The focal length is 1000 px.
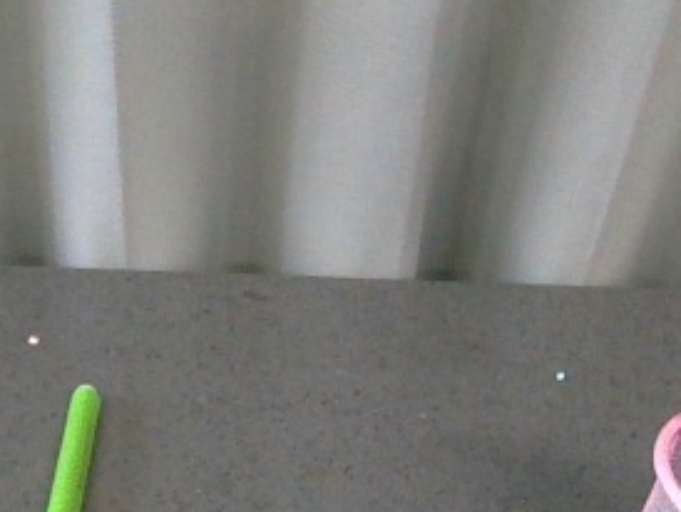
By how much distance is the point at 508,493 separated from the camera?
50.2cm

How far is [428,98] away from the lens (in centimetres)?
59.3

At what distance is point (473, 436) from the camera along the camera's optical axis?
1.758 feet

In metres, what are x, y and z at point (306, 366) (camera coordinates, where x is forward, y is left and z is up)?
(0.570, 0.020, -0.063)

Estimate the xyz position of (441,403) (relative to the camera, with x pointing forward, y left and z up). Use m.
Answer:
(0.555, -0.054, -0.081)

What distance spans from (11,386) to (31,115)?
0.185 m

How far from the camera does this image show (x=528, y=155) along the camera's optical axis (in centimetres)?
65.3

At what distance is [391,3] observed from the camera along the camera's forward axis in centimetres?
55.6

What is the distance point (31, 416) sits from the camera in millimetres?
507

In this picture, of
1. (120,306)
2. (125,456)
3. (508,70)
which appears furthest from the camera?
(508,70)

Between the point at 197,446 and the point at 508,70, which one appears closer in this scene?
the point at 197,446

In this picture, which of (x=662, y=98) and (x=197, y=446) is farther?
(x=662, y=98)

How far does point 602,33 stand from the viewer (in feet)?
1.928

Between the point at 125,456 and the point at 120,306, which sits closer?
the point at 125,456

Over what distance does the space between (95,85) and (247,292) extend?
0.161 metres

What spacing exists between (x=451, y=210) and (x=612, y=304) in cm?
12.2

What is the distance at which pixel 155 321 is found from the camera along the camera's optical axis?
0.592 m

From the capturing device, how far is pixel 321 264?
0.662 meters

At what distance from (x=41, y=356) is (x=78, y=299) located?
0.204ft

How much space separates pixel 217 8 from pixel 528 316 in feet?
0.886

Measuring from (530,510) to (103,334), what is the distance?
0.257 meters

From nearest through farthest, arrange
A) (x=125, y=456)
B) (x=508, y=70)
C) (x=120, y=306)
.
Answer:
(x=125, y=456)
(x=120, y=306)
(x=508, y=70)

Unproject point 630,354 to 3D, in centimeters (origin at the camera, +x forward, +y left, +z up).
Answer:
(61.8, -17.2, -5.9)
